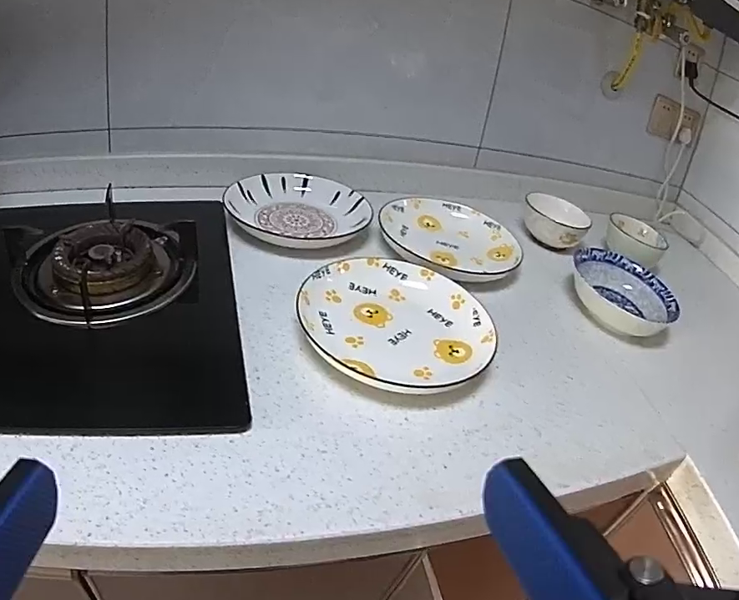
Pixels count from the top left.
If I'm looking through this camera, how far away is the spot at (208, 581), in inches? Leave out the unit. 13.6
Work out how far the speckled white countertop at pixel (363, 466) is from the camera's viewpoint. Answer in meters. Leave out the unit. 0.373
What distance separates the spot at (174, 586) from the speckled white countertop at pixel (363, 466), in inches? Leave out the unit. 7.2
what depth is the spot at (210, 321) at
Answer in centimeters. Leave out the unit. 46.2
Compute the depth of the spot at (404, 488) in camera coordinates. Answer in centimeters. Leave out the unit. 36.4
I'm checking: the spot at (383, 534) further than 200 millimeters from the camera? Yes.
